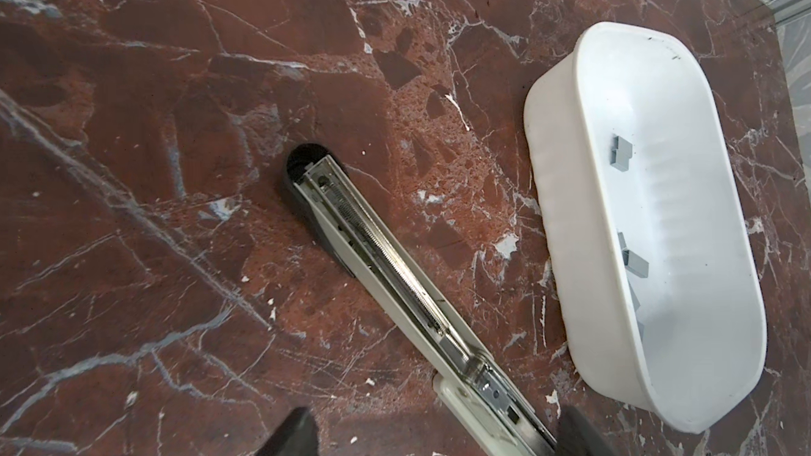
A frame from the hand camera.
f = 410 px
Sideways, where's the white tray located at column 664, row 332 compared to the fingertips? (Unit: inches)
Right: 7.6 inches
What forward advance puts the fingertips level with the white tray? (Unit: inches)
7.7 inches
